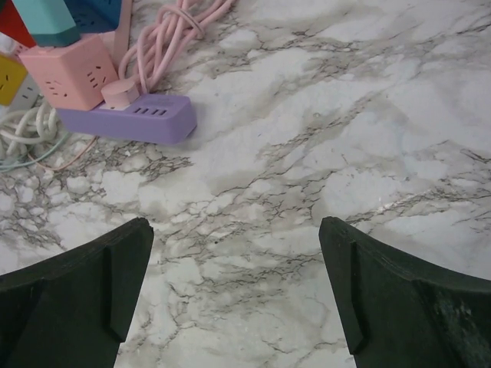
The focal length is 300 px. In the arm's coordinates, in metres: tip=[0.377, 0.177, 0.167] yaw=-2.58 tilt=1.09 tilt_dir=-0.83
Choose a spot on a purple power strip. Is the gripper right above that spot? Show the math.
Purple power strip: pixel (161, 119)
Spot straight below the gripper: (292, 234)
Error right in the image ≈ -0.112 m
Error up in the image ≈ 0.111 m
Image right, in the arm's axes = (cos(yaw), sin(yaw)) = (cos(-2.58), sin(-2.58)) = (-0.846, -0.533)
Image up, in the arm's axes = (-sin(yaw), cos(yaw)) = (0.533, -0.846)
Move = error right × image right + error up × image up = -0.112 × (-0.846, -0.533) + 0.111 × (0.533, -0.846) = (0.154, -0.034) m
Target = tip + move = (0.377, 0.177) + (0.154, -0.034) = (0.531, 0.143) m
Length of the move = √(0.154² + (-0.034)²) = 0.158 m
Lined up (within 0.02 m)? 0.158 ≥ 0.02, so no
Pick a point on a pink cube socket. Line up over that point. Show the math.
Pink cube socket: pixel (70, 74)
Spot straight below the gripper: (292, 234)
Error right in the image ≈ -0.193 m
Error up in the image ≈ 0.156 m
Image right, in the arm's axes = (cos(yaw), sin(yaw)) = (cos(-2.58), sin(-2.58)) = (-0.846, -0.533)
Image up, in the arm's axes = (-sin(yaw), cos(yaw)) = (0.533, -0.846)
Move = error right × image right + error up × image up = -0.193 × (-0.846, -0.533) + 0.156 × (0.533, -0.846) = (0.246, -0.029) m
Target = tip + move = (0.377, 0.177) + (0.246, -0.029) = (0.623, 0.148) m
Length of the move = √(0.246² + (-0.029)²) = 0.248 m
Lined up before moving (within 0.02 m)? 0.248 ≥ 0.02, so no
